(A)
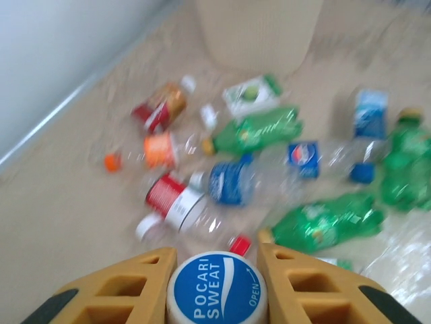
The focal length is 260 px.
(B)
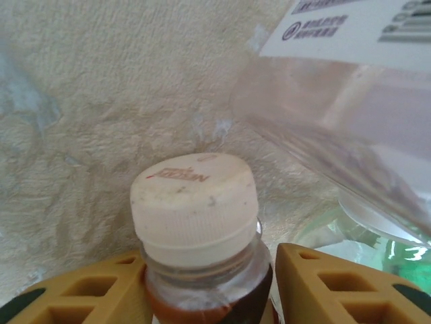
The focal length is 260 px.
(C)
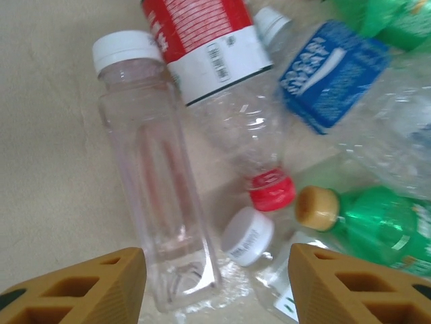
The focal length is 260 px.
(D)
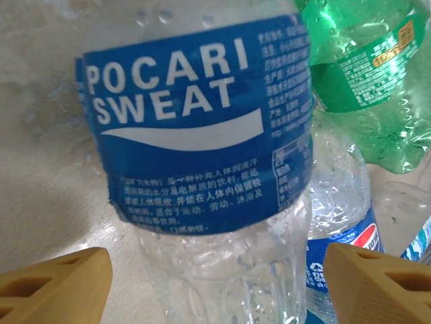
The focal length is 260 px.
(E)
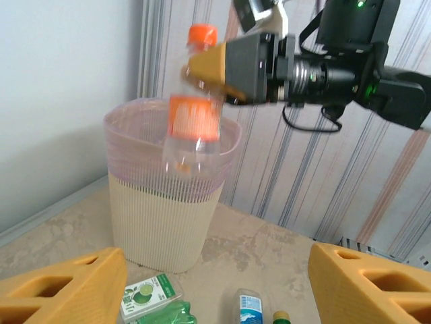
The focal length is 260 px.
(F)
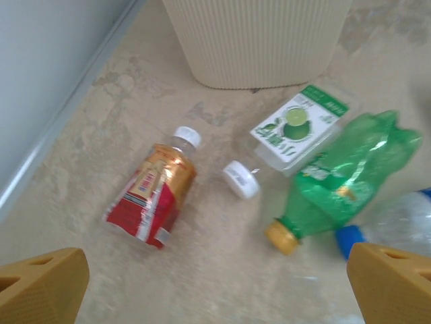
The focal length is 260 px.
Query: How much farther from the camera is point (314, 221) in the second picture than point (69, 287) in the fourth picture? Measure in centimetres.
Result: 4.4 centimeters
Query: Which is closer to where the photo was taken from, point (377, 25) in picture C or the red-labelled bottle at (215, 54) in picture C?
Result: the red-labelled bottle at (215, 54) in picture C
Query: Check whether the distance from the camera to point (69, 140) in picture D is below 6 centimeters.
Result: nope
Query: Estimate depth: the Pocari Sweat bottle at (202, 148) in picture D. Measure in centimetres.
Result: 5.4 centimeters
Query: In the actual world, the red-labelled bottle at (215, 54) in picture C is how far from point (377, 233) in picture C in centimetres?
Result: 15.7 centimeters
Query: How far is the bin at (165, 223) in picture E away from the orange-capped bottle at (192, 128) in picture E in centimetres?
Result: 27.9 centimeters
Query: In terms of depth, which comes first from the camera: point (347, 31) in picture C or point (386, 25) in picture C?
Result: point (347, 31) in picture C
